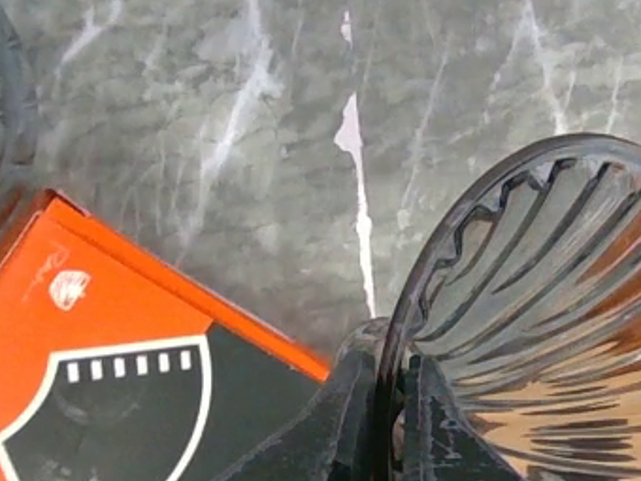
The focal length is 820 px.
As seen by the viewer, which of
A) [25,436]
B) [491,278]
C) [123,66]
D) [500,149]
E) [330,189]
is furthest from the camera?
[500,149]

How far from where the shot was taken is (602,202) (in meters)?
0.163

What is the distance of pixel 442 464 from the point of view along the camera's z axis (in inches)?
3.52

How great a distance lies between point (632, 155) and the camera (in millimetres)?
163

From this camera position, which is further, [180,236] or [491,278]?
[180,236]

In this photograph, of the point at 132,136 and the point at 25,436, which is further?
the point at 132,136

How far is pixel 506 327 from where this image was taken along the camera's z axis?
16.4 centimetres

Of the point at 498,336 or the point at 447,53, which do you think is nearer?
the point at 498,336

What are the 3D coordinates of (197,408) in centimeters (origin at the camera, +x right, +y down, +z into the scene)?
(-3.5, 4.9, 24.4)

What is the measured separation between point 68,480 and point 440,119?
0.600 ft

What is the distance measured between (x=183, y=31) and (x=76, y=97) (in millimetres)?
41

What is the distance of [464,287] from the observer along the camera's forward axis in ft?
0.513

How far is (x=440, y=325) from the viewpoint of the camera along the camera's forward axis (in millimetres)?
155

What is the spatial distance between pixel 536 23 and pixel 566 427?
20.4 centimetres

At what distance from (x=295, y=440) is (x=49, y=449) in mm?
154

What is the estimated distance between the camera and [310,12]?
296 mm

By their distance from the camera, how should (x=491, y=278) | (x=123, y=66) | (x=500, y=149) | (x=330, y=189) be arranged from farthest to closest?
(x=500, y=149) > (x=330, y=189) > (x=123, y=66) > (x=491, y=278)

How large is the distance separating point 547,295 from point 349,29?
0.166m

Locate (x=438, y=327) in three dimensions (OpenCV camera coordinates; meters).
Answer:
(0.023, 0.017, 0.154)

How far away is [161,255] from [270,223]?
40mm

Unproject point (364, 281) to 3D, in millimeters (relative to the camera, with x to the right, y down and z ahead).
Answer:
(18, 16, 317)

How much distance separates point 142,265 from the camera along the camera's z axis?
0.235m

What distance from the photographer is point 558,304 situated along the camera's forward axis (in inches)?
6.56
